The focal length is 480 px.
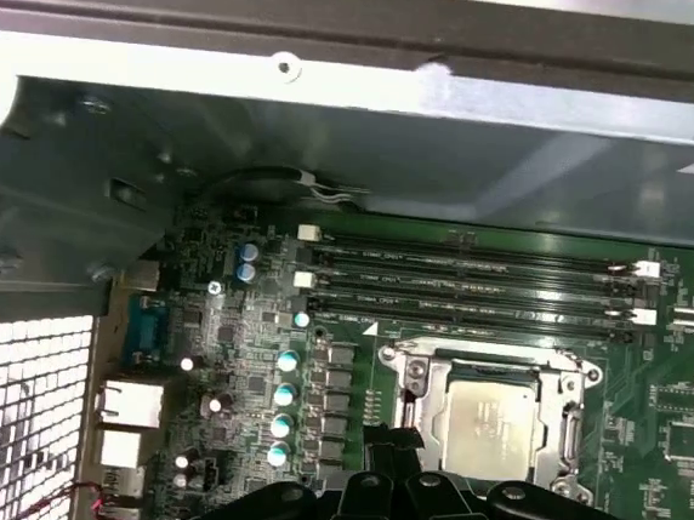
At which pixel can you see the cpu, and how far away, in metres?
(491, 432), 0.206 metres

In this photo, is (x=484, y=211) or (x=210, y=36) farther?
(x=484, y=211)

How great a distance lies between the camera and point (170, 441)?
21.7 centimetres

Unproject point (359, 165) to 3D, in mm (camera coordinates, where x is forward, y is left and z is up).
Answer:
(165, -4, 32)

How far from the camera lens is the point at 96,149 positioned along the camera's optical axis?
0.12 m

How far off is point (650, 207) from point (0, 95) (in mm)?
178

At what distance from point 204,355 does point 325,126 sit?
133mm

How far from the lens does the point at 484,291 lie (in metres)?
0.22

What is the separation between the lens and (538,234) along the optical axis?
213mm

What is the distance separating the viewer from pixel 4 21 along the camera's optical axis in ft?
0.25

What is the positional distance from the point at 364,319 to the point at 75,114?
142 mm

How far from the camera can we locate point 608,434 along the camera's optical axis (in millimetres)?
213

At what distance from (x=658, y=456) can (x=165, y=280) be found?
23.9cm

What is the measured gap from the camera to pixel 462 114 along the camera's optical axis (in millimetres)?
74

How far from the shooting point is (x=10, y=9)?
0.08m

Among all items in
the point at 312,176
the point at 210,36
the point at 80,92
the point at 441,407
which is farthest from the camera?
the point at 441,407

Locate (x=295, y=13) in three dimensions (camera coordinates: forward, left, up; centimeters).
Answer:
(7.4, 0.8, 3.8)

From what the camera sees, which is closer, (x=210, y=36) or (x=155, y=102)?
(x=210, y=36)
